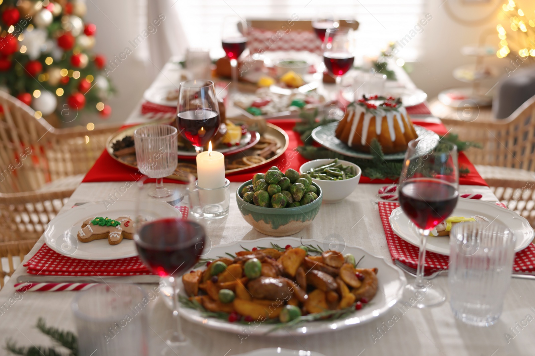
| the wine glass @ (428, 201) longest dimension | 226 millimetres |
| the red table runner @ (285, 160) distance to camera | 1498 millimetres |
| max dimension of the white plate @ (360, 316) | 294 millimetres |
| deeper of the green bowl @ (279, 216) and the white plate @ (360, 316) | The green bowl |
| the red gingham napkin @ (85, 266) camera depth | 1082 millimetres |
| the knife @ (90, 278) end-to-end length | 203 millimetres |
